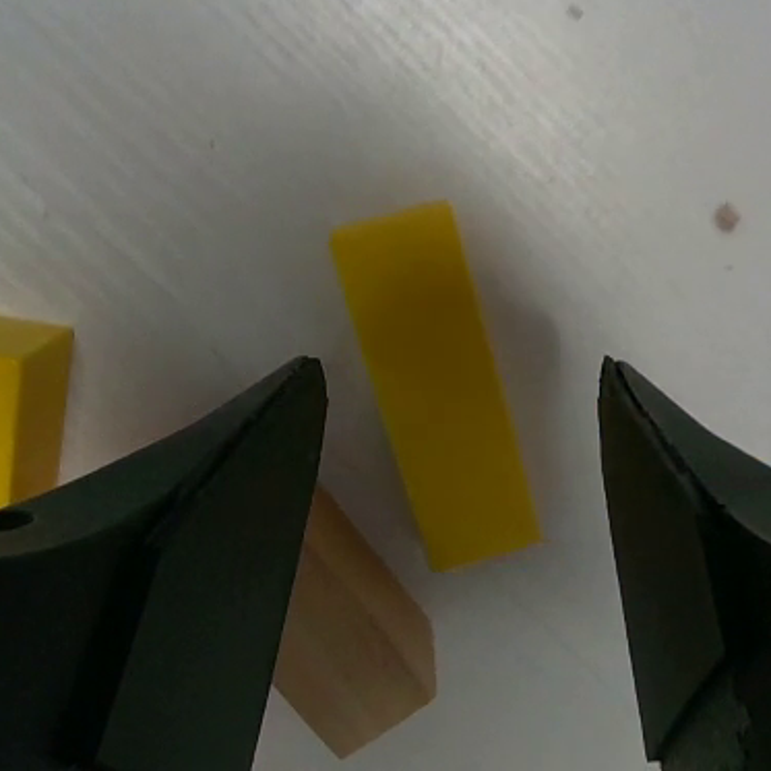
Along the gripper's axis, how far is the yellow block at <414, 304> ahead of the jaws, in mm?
17 millimetres
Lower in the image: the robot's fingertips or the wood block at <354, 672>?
The wood block at <354, 672>
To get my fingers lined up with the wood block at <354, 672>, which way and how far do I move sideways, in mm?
Left by 22 millimetres
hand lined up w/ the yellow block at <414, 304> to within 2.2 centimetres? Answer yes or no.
Yes
